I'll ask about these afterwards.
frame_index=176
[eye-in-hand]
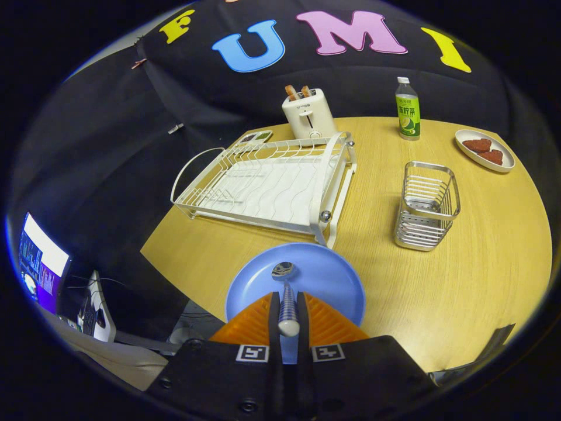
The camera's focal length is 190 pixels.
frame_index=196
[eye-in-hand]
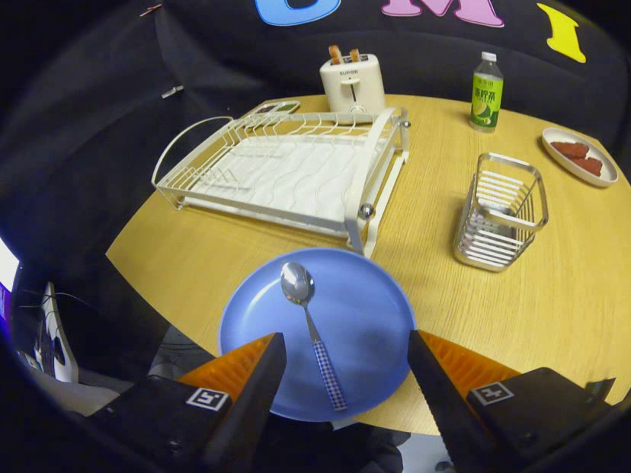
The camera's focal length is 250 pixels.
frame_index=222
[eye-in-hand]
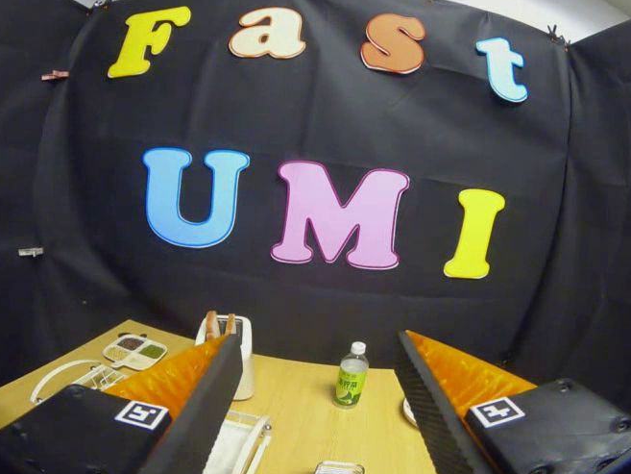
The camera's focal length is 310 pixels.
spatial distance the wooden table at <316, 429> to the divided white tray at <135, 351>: 0.510 m
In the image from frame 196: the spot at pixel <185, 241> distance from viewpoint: 0.387 m
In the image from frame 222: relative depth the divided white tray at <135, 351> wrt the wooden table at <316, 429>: 0.143 m
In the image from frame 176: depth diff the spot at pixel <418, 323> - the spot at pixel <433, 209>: -0.091 m
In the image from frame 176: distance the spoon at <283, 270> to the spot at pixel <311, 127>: 0.422 m
